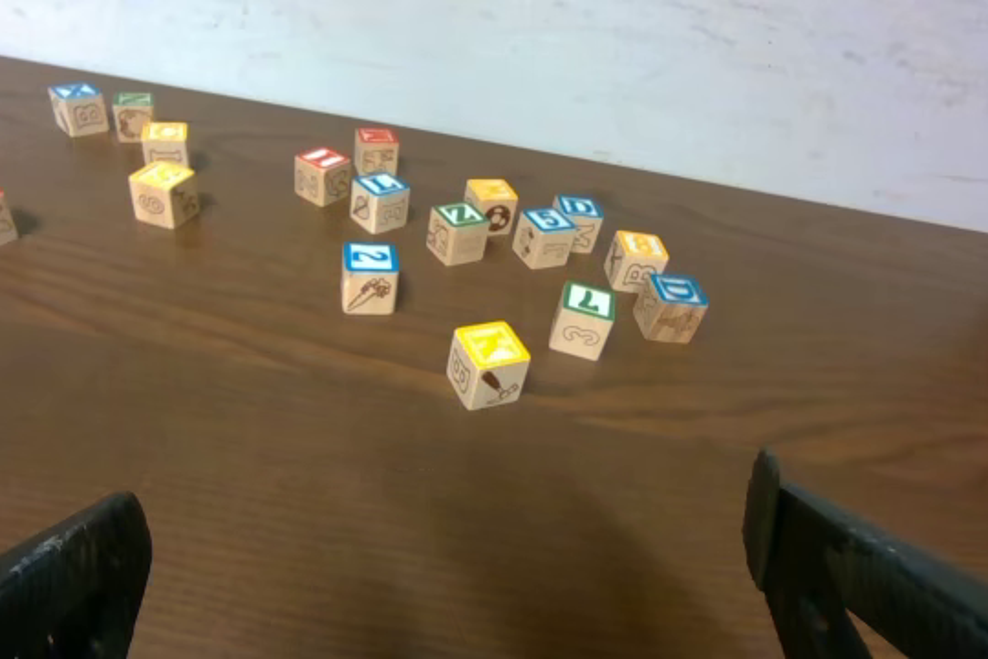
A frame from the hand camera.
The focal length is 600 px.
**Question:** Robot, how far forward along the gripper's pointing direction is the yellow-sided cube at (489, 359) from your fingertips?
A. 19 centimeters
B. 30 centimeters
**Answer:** A

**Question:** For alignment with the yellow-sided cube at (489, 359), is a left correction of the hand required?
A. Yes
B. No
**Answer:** B

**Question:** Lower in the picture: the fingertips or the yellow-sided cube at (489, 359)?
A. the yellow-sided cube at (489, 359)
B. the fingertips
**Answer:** B

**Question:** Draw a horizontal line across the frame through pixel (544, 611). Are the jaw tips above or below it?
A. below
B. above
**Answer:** B

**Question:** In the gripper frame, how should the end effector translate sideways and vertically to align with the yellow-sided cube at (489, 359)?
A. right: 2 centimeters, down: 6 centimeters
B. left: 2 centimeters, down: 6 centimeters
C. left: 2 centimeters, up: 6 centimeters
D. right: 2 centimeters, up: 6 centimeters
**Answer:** A

